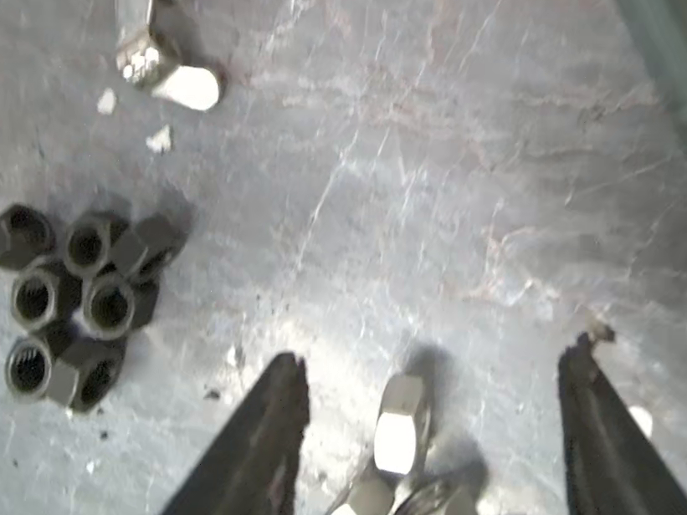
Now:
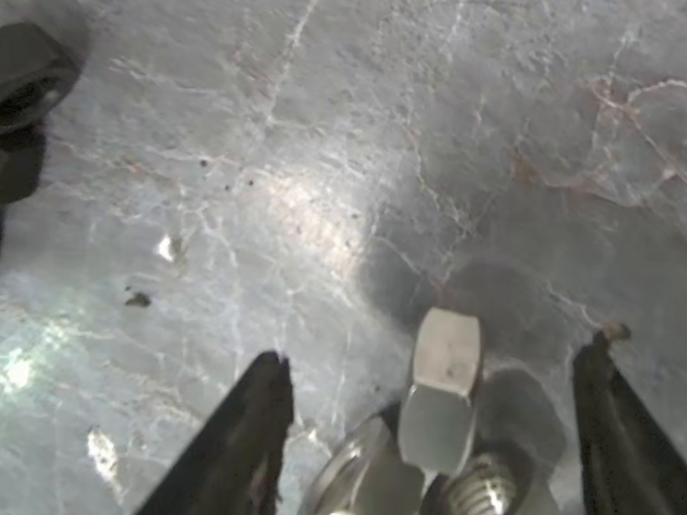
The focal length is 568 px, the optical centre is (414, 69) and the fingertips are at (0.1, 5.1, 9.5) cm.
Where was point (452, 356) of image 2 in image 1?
[405, 398]
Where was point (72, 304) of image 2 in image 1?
[167, 402]
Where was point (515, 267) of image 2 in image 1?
[447, 350]
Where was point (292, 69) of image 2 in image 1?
[313, 234]
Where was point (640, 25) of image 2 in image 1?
[504, 198]
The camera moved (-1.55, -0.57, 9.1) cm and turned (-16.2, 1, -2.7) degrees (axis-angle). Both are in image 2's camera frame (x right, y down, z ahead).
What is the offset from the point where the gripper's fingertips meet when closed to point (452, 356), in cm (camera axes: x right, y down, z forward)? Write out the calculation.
In image 1: (405, 398)
Lens distortion: small, but non-square pixels can throw off triangulation
Estimated depth ≈ 10.5 cm
Right of the camera ≈ 0.7 cm
Down from the camera ≈ 5.0 cm
Offset = (right, down, depth) - fingertips = (0.7, 5.0, 10.5) - (0.1, 5.1, 9.5) = (0.6, -0.1, 1.0) cm
Between the fingers? maybe
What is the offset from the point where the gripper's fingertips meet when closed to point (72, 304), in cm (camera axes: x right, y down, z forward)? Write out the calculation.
In image 1: (167, 402)
Lens distortion: small
Corrected for the turn = (167, 402) rotated by (16.2, -1, 2.7) degrees = (172, 204)
Disparity in x = 172 - 72 = 100 px
Pixels from centre = 172 - 414 = -242 px
Depth = (focal length · move right - pixels from centre · move ahead) / disparity = (568 · (-1.55) - (-242) · 9.1) / 100 = (-880.4 - (-2202.2)) / 100 = 1321.8 / 100 = 13.2 cm
Right of the camera ≈ -8.0 cm
Down from the camera ≈ 5.1 cm
Offset = (right, down, depth) - fingertips = (-8.0, 5.1, 13.2) - (0.1, 5.1, 9.5) = (-8.1, 0.0, 3.7) cm
Between the fingers? no
